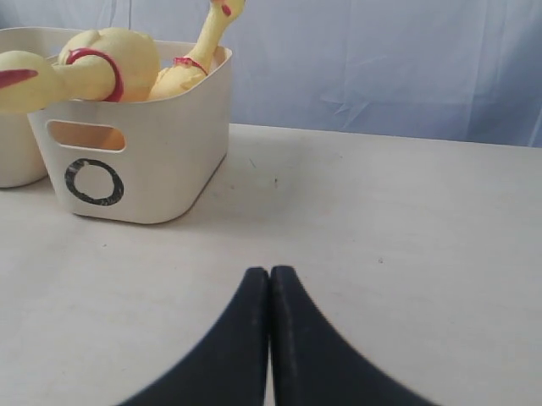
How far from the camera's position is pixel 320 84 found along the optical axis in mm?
748

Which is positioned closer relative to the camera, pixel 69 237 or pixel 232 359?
pixel 232 359

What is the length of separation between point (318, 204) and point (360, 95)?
32.4cm

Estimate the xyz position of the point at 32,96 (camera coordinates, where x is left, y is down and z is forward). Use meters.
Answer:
(0.152, -0.057, 0.271)

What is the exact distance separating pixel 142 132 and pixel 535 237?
0.41 meters

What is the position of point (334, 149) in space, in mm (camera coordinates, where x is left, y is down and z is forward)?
(-97, -54, 617)

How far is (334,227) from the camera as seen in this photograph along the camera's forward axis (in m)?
0.45

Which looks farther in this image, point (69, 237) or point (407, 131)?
point (407, 131)

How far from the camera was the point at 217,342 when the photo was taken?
7.9cm

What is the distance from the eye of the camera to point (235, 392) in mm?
62

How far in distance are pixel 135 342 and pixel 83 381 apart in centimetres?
4.3

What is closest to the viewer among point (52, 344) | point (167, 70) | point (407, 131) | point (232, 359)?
point (232, 359)

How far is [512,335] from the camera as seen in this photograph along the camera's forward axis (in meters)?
0.33

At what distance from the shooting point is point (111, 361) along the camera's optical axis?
0.31m

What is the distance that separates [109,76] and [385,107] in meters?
0.51

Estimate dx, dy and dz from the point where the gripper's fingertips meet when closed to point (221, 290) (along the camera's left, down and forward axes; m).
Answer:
(0.042, 0.061, 0.249)

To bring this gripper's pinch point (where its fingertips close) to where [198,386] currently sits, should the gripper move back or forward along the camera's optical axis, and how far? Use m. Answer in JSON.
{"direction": "back", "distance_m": 0.056}

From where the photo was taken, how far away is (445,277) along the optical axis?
388mm

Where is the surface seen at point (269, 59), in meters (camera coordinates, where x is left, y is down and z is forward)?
(0.000, -0.227, 0.753)

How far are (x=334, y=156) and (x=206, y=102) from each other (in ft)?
0.73

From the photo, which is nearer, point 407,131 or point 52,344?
point 52,344

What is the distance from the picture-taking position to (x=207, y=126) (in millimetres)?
473

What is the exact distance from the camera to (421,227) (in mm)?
454

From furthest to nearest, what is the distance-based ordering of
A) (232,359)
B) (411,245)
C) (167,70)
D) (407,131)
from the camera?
(407,131), (167,70), (411,245), (232,359)

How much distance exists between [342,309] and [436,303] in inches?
3.23

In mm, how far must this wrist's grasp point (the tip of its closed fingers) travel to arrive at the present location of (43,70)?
239

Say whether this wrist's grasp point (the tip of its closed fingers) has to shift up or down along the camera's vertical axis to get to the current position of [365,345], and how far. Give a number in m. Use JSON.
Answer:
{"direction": "down", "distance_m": 0.091}
